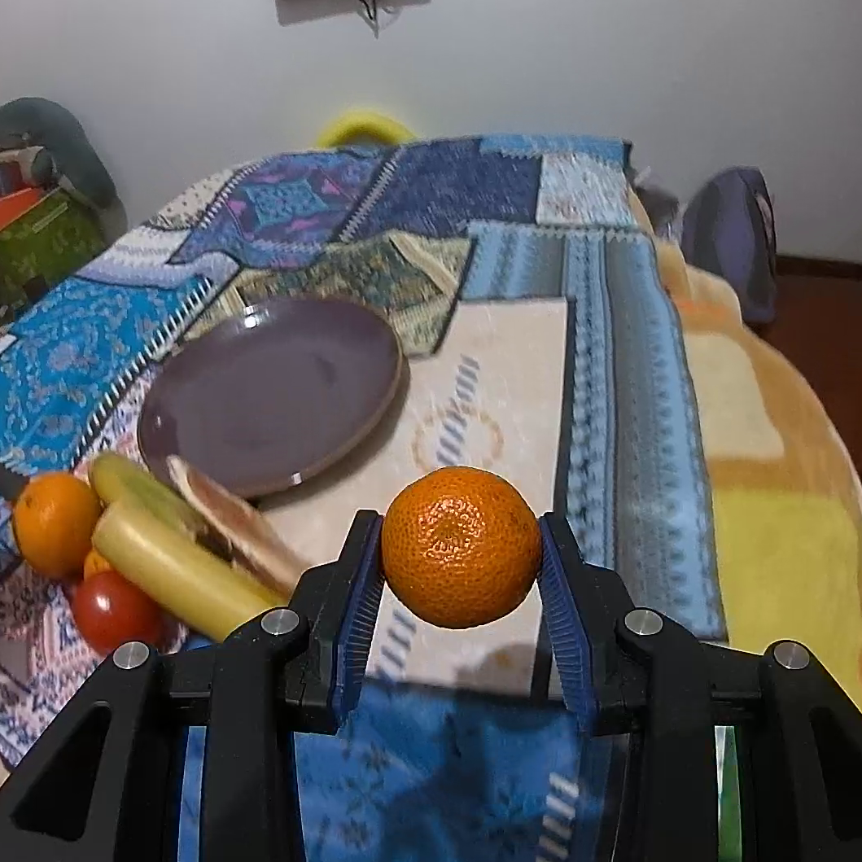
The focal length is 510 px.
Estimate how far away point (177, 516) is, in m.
0.230
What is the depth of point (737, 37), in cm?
95.2
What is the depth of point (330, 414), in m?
0.314
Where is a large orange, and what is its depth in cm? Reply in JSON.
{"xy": [459, 536], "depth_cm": 10.4}
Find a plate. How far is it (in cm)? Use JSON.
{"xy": [264, 400], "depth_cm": 33.1}
